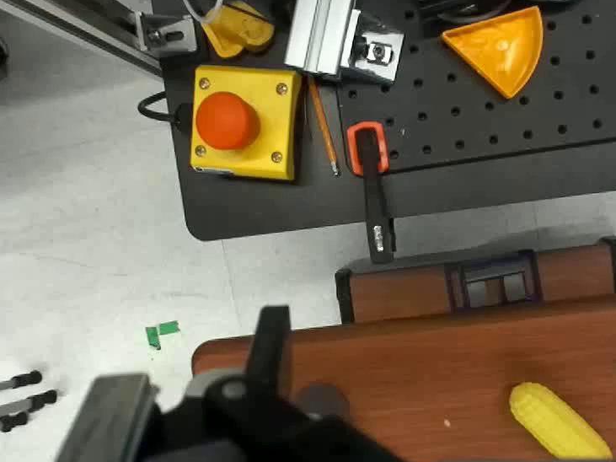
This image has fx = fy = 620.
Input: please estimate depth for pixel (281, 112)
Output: Around 0.471 m.
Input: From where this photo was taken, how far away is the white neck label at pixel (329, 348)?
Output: Not in view.
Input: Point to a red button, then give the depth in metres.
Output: (227, 120), 0.440 m
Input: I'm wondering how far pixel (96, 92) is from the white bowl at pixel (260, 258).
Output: Not in frame.
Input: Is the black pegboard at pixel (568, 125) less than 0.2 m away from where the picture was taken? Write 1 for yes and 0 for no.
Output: 0
